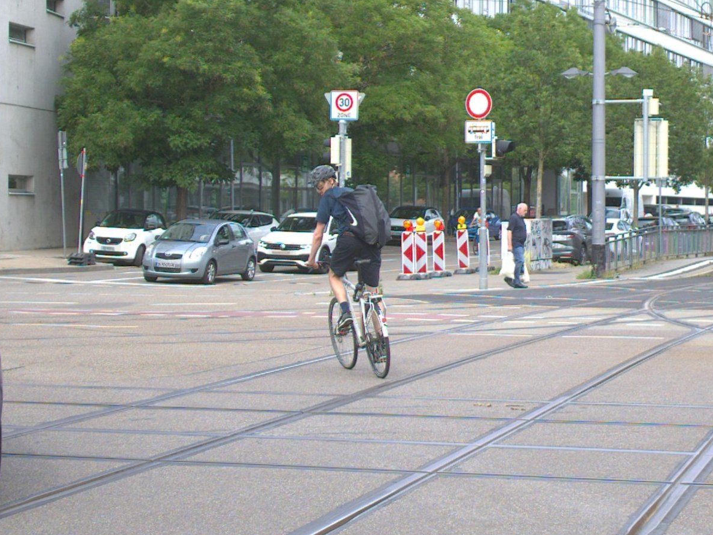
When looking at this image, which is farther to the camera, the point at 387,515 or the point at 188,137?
the point at 188,137

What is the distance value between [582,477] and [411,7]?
58.7m

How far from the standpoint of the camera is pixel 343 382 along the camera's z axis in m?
18.3

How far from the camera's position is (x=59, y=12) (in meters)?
61.2

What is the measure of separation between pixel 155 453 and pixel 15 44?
4621cm

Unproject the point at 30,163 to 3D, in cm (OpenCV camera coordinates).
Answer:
(-930, -296, 5885)

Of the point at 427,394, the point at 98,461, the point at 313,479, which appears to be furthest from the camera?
the point at 427,394

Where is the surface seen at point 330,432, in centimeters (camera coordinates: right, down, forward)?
(-18, 112, 1412)

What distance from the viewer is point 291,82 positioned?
60.5 meters

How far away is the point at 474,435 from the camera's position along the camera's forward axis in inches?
549

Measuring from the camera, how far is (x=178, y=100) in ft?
207

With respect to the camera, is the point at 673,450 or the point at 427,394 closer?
the point at 673,450

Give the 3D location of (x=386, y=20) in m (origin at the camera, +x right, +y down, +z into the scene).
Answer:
(1.03, -8.36, 69.59)

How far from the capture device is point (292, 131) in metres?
61.3

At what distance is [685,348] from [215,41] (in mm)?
35399

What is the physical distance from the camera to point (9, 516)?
10344mm

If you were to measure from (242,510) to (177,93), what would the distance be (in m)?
50.3

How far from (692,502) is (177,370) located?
9.59 meters

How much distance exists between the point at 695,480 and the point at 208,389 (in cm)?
670

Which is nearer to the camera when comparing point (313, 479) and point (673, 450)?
point (313, 479)

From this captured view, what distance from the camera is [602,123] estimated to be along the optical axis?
59689 millimetres

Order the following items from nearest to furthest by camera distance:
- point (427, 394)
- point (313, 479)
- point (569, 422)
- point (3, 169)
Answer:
1. point (313, 479)
2. point (569, 422)
3. point (427, 394)
4. point (3, 169)

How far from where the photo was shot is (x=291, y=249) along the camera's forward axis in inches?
2182
